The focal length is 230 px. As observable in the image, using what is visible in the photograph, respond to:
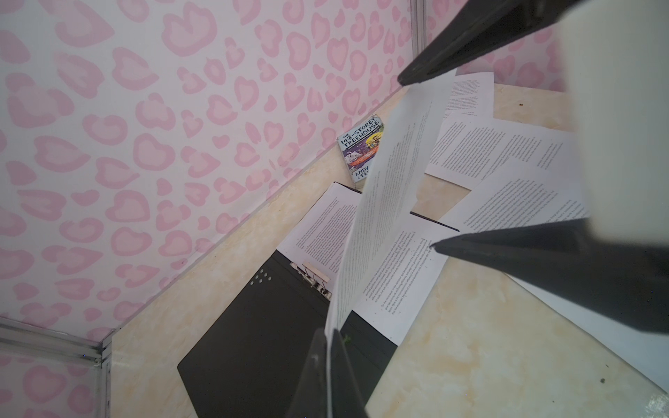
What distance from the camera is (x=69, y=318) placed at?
0.513 meters

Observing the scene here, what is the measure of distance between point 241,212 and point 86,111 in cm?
34.9

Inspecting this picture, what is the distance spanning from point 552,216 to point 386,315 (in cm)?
31.0

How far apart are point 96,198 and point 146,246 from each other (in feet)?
0.457

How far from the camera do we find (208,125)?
0.517 m

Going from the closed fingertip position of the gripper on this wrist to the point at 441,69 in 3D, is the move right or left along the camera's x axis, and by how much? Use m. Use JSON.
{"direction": "right", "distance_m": 0.061}

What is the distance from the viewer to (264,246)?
0.553 m

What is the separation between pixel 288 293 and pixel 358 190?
26.7 cm

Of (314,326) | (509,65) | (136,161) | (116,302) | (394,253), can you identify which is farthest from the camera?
(509,65)

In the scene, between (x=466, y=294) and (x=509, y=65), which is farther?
(x=509, y=65)

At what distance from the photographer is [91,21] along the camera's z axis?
0.363m

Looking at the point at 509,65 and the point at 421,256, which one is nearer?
the point at 421,256

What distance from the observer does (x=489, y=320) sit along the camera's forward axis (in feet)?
1.080

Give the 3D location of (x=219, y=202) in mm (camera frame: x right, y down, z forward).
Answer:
(-272, -15, 602)

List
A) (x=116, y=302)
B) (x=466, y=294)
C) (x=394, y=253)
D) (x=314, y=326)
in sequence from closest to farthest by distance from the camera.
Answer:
(x=466, y=294)
(x=314, y=326)
(x=394, y=253)
(x=116, y=302)

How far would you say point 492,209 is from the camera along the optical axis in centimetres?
42.2

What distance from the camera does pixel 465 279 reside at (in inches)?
14.56

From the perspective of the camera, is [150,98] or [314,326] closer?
[314,326]

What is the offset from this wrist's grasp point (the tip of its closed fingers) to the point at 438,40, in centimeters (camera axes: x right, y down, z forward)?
(5.1, -12.2, 1.1)

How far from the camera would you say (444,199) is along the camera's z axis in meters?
0.469

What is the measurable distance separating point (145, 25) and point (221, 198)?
33.9cm

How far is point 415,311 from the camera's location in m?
0.363

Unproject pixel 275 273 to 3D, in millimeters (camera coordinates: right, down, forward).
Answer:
(-106, 128, 495)

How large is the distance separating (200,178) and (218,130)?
0.114 meters

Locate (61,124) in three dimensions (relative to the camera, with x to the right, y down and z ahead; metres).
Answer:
(-0.438, -0.131, 0.389)

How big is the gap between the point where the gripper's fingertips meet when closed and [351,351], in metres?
0.312

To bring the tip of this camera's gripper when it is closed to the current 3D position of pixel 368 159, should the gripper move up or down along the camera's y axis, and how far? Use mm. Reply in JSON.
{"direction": "up", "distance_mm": 165}
